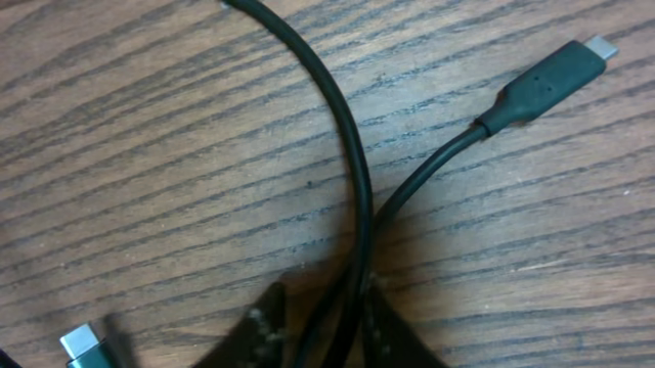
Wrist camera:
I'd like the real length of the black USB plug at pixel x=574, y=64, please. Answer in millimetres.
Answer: 43
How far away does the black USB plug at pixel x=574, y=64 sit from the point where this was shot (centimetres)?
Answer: 9.1
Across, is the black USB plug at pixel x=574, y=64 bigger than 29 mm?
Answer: no
